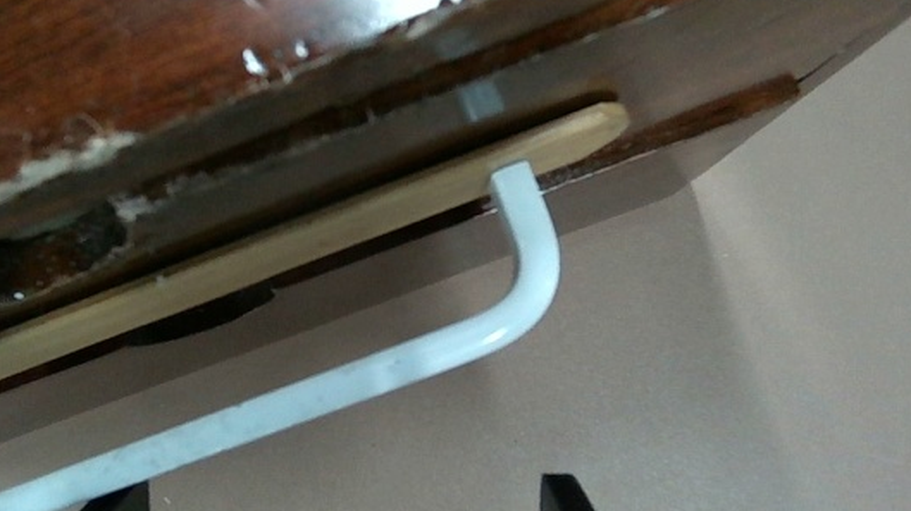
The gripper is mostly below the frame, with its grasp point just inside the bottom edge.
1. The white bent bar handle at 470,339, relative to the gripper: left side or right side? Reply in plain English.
Relative to the gripper, the white bent bar handle at 470,339 is on the right.
